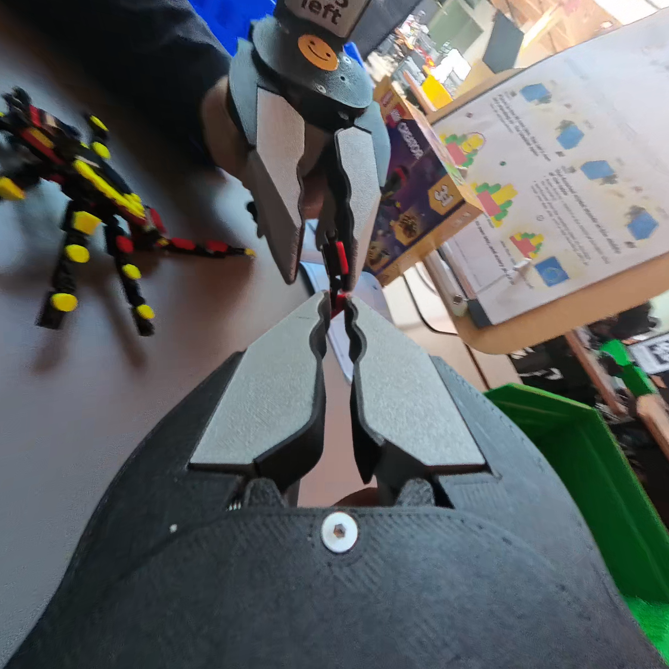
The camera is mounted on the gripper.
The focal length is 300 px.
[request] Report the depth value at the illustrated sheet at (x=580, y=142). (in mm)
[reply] 343 millimetres.
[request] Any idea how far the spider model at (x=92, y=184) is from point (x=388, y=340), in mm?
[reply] 164 millimetres.
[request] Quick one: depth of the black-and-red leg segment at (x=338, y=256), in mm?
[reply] 142 millimetres.
